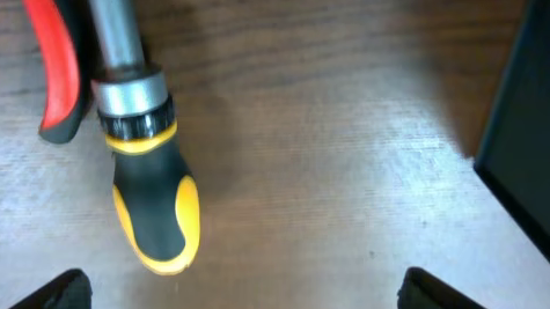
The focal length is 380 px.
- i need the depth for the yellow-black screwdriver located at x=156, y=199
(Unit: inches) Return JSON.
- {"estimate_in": 4.8}
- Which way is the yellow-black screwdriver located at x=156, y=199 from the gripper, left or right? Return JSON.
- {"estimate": "left"}
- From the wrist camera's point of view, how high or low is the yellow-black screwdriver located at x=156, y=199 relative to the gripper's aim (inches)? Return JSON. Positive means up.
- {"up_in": 0.3}
